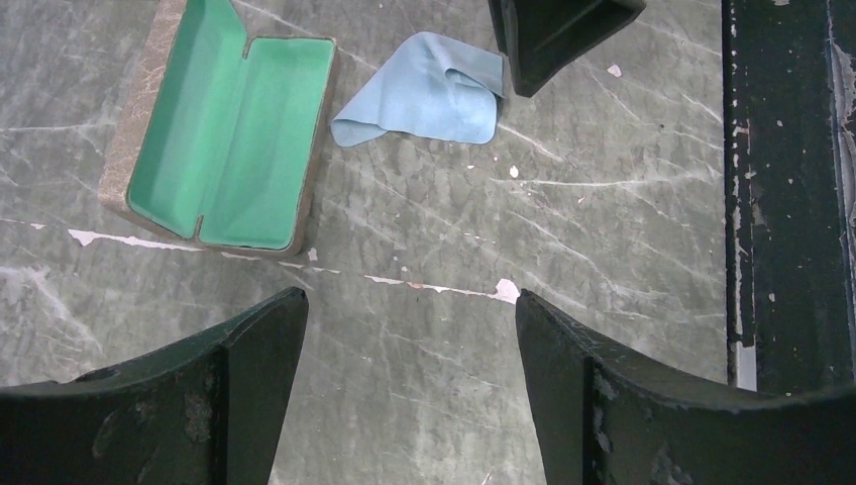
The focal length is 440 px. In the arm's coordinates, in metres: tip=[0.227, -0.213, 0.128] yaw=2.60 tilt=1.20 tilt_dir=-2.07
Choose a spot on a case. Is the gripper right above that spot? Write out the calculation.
Case: pixel (232, 130)
Spot straight below the gripper: (436, 334)
Gap right in the image ≈ -0.142 m
Gap up in the image ≈ 0.137 m
Image right, in the arm's axes = (cos(yaw), sin(yaw)) = (cos(2.60), sin(2.60)) = (-0.857, 0.516)
Image up, in the arm's axes = (-sin(yaw), cos(yaw)) = (-0.516, -0.857)
Move = gap right * image right + gap up * image up = -0.142 * (-0.857, 0.516) + 0.137 * (-0.516, -0.857) = (0.051, -0.191) m
Goal = tip + move = (0.227, -0.213) + (0.051, -0.191) = (0.278, -0.404) m
Length of the move = sqrt(0.051^2 + (-0.191)^2) = 0.198 m
Lined up (within 0.02 m)? 0.198 >= 0.02, so no
